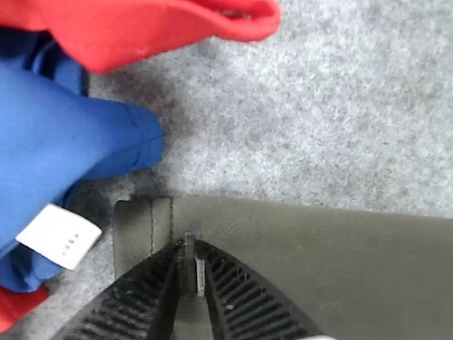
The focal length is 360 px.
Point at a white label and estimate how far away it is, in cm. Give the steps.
Location: (58, 237)
Edge pixels: (33, 219), (87, 251)
Apparent size = √((87 - 33)² + (251 - 219)²) = 63 px
Physical size ≈ 1.5 cm
Depth = focal length · physical size / apparent size = 360 · 1.5 / 63 = 8.6 cm
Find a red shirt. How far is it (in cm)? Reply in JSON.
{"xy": [147, 26], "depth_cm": 7.5}
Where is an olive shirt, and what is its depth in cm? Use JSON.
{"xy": [318, 266], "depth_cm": 12.3}
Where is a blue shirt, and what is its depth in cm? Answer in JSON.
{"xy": [37, 149], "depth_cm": 8.1}
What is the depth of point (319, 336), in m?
0.08
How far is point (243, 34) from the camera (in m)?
0.08
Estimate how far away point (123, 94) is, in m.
0.12
